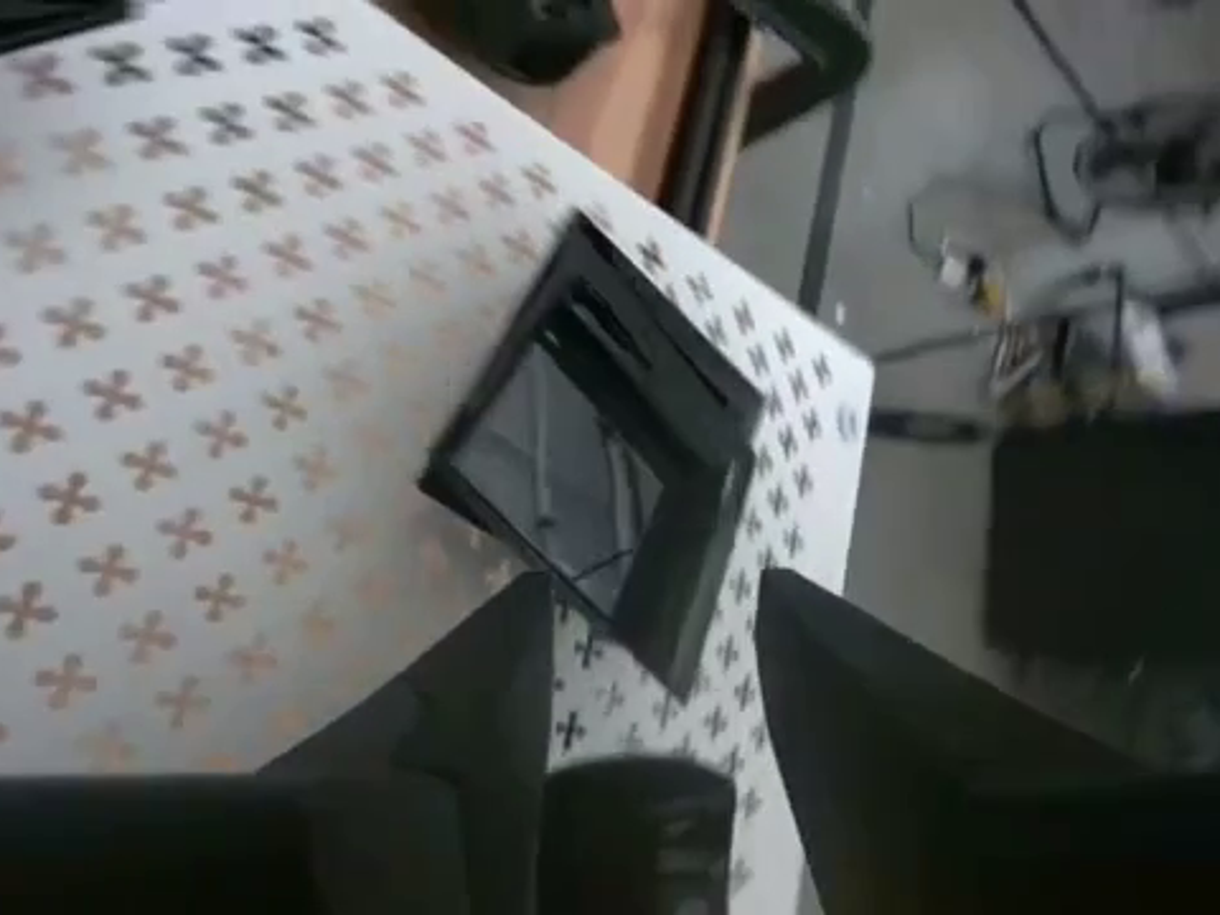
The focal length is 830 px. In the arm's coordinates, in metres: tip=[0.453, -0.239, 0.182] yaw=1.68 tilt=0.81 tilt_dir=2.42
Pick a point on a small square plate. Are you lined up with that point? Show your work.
Small square plate: pixel (601, 453)
Going straight down, the gripper lands at: (459, 598)
Error right in the image ≈ 0.020 m
Error up in the image ≈ 0.027 m
Image right, in the arm's axes = (cos(yaw), sin(yaw)) = (cos(1.68), sin(1.68)) = (-0.109, 0.994)
Image up, in the arm's axes = (-sin(yaw), cos(yaw)) = (-0.994, -0.109)
Move = error right · image right + error up · image up = 0.020 · (-0.109, 0.994) + 0.027 · (-0.994, -0.109) = (-0.029, 0.017) m
Target = tip + move = (0.453, -0.239) + (-0.029, 0.017) = (0.424, -0.222) m
Length of the move = √((-0.029)² + 0.017²) = 0.034 m
Lined up (within 0.02 m)? 0.034 ≥ 0.02, so no
